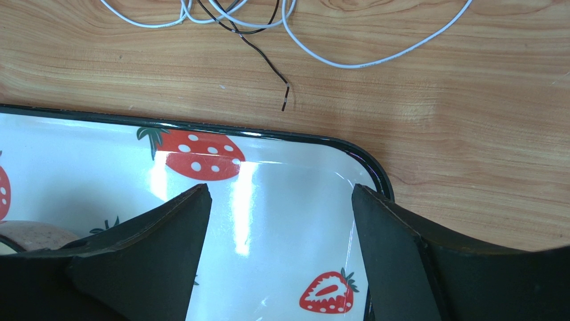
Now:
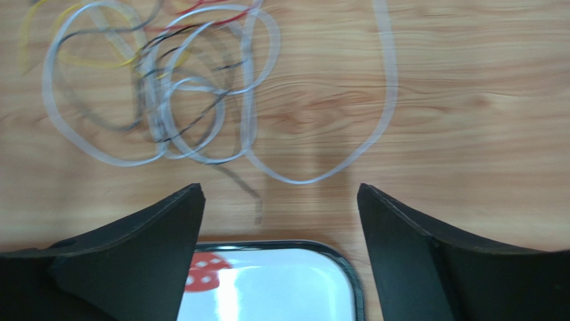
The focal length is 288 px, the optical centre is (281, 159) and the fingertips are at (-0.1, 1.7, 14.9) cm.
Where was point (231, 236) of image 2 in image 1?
[251, 125]
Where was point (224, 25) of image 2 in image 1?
out of view
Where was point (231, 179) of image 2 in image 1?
[260, 58]
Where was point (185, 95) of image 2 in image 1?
out of view
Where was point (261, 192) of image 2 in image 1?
[292, 79]
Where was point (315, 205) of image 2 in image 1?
[354, 102]
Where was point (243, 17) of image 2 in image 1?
out of view
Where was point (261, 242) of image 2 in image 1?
[284, 133]
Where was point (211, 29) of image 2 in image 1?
out of view
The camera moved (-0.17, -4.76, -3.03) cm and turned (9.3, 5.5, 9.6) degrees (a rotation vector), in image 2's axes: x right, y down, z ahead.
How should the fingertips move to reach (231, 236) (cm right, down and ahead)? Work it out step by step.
In image 1: (251, 125)
Lens distortion: small
Corrected for the turn = (251, 125) rotated by (-9.3, -5.5, -9.6) degrees = (222, 179)
Shift in y = 179 - 236 = -57 px
Pixels from centre = 179 - 159 = 20 px
Depth = (focal length * move down - pixels from centre * move ahead) / shift = (288 * (-4.76) - 20 * (-3.03)) / (-57) = (-1370.88 - (-60.6)) / (-57) = -1310.28 / (-57) = 23.0 cm
Right of the camera = (x - centre x) * depth / focal length = (231 - 281) * 23.0 / 288 = -4.0 cm
Down from the camera = (y - centre y) * depth / focal length = (236 - 159) * 23.0 / 288 = 6.1 cm
From the fingertips = (right, down, depth) - fingertips = (-4.0, 6.1, 23.0) - (-0.1, 1.7, 14.9) = (-3.9, 4.4, 8.1) cm
If I closed now, would that point be between the fingertips? no
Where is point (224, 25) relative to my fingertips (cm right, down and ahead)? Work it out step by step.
In image 1: out of view, so can't triangulate
Estimated depth ~ 23.6 cm
Right of the camera = (x - centre x) * depth / focal length = (224 - 281) * 23.6 / 288 = -4.7 cm
Down from the camera = (y - centre y) * depth / focal length = (25 - 159) * 23.6 / 288 = -11.0 cm
From the fingertips = (right, down, depth) - fingertips = (-4.7, -11.0, 23.6) - (-0.1, 1.7, 14.9) = (-4.6, -12.7, 8.7) cm
If I closed now, would that point be between the fingertips? no
